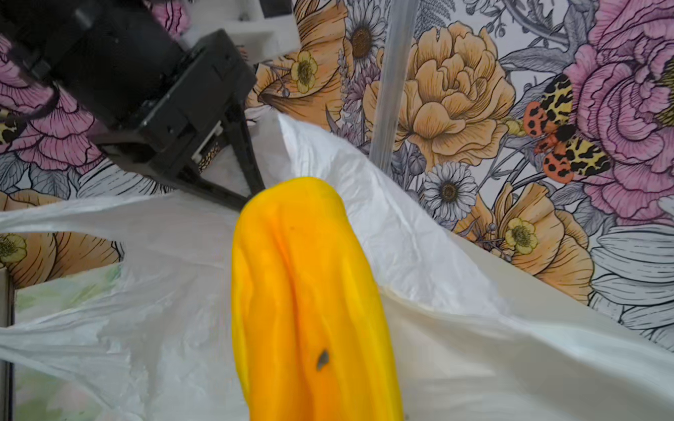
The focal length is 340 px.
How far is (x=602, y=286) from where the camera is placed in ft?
1.75

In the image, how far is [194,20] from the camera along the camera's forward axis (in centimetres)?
19.9

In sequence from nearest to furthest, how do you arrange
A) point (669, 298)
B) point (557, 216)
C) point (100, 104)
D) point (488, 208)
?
point (100, 104)
point (669, 298)
point (557, 216)
point (488, 208)

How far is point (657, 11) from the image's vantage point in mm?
457

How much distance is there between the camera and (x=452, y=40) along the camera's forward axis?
0.67m

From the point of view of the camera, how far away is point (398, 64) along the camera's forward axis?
0.75m

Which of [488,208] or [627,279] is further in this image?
[488,208]

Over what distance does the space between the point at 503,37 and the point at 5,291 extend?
813 millimetres

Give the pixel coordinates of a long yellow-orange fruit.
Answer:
[308, 318]

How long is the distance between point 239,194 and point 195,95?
63 mm

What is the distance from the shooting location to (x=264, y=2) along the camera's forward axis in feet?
0.71

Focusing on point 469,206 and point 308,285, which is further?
point 469,206

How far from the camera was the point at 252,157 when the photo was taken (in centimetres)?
21.4

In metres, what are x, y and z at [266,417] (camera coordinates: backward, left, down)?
(-0.070, 0.016, 0.042)

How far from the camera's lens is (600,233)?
0.53 m

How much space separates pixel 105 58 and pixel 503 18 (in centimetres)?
61.7

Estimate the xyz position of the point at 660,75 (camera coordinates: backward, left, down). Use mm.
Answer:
(-462, -413, -159)

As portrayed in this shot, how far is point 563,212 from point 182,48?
595mm
